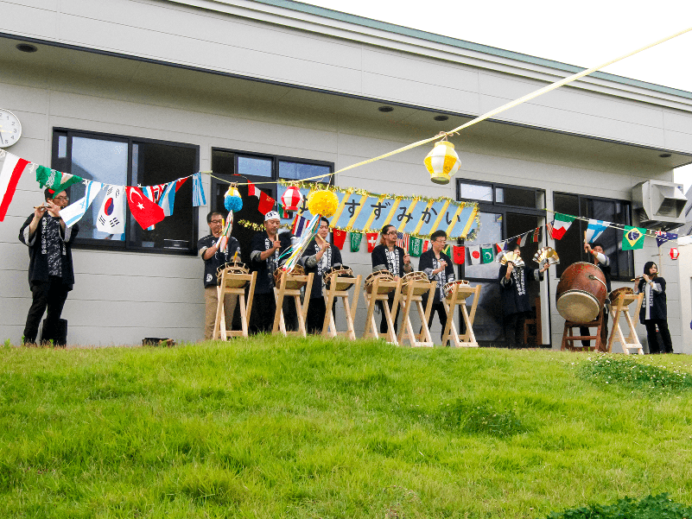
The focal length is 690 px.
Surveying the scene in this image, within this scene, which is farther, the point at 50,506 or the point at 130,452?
the point at 130,452

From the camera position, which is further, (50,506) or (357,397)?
(357,397)

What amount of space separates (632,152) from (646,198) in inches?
32.8

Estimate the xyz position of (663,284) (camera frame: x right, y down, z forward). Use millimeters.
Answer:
(4862, 383, 10498)

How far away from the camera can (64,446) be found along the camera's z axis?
3.68 metres

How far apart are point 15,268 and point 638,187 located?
9.65m

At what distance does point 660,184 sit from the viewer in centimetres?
1166

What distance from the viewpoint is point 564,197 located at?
445 inches

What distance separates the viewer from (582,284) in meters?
9.74

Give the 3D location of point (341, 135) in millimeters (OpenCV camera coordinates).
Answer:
(-60, -1724, 9492)

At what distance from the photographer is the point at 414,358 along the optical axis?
617cm

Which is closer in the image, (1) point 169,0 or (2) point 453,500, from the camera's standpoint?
(2) point 453,500

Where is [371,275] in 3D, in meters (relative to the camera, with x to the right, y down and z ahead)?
(0.31, 0.20, 8.20)

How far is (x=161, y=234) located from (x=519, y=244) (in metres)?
5.28

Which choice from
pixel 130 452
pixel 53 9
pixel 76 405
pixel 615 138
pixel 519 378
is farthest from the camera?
pixel 615 138

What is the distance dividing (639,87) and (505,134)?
8.06 ft

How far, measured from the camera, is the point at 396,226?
955 centimetres

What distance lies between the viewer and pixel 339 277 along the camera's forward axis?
7879 mm

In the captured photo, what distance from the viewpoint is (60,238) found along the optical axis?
23.3 feet

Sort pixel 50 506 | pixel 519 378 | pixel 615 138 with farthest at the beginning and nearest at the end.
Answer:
pixel 615 138, pixel 519 378, pixel 50 506

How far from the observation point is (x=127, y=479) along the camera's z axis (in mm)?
3435

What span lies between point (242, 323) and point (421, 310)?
2.19 meters

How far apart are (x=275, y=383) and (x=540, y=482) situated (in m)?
2.18
